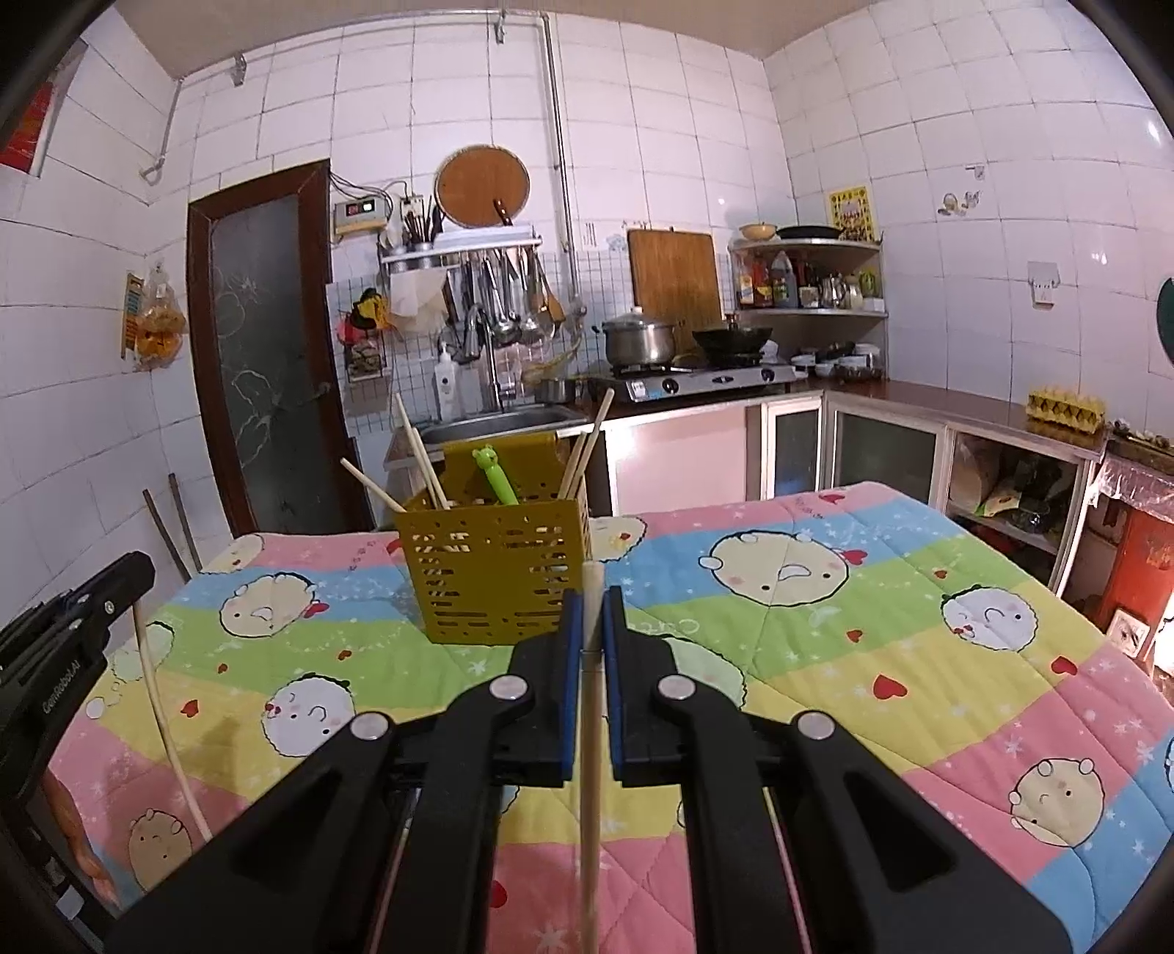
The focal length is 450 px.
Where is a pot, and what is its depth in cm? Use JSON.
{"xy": [633, 339], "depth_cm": 142.7}
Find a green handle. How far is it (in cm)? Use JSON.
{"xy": [486, 459], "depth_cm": 38.5}
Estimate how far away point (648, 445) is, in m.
1.390
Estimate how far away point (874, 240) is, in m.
1.572
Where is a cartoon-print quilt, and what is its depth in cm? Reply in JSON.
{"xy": [853, 604], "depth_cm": 34.0}
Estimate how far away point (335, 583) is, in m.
0.476
